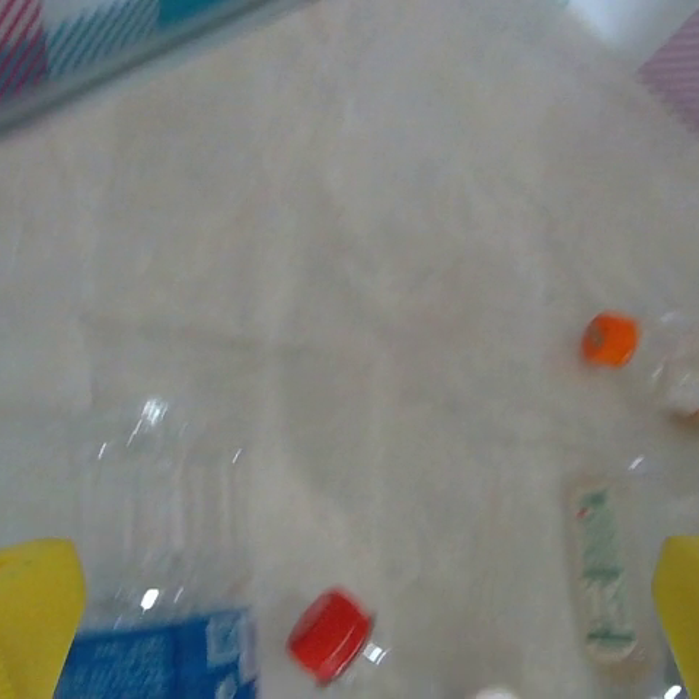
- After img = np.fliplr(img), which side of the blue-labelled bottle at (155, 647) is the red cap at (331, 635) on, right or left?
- Left
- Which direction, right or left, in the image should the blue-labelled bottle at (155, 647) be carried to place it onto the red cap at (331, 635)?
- Right
